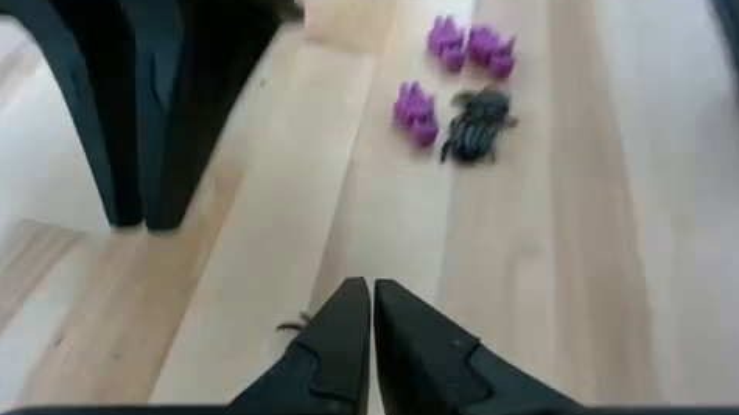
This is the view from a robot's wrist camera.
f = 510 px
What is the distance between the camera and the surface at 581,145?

24.4 centimeters

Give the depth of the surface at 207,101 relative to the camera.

14.0 centimeters

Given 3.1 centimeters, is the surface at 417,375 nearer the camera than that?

Nope

